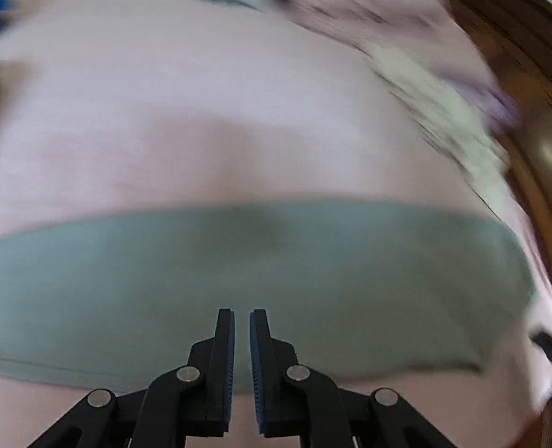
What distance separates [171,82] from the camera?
0.300m

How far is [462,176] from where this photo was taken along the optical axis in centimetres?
43.6

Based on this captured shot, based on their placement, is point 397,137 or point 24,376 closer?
point 24,376

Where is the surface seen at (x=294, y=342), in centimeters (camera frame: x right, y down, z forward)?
(1.5, 8.7, 19.7)

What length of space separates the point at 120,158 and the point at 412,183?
1.152 feet

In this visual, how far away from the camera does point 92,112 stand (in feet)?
0.791

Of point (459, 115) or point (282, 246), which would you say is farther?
point (459, 115)

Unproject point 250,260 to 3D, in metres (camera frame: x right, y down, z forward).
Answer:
(-0.019, 0.028, 0.217)

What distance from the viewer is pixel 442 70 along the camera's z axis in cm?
56.0

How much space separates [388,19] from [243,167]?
63.2cm

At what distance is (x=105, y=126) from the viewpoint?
0.781 ft

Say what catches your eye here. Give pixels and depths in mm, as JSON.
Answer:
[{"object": "pink bed cover", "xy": [201, 119], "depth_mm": 282}, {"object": "grey-green garment", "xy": [229, 277], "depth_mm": 205}]

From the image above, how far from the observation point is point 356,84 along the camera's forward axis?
0.451m

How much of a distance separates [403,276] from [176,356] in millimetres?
220

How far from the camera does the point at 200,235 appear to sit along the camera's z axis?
8.42 inches

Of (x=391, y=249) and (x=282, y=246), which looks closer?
(x=282, y=246)

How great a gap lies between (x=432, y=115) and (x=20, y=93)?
24.96 inches

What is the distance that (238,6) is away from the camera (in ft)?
1.708
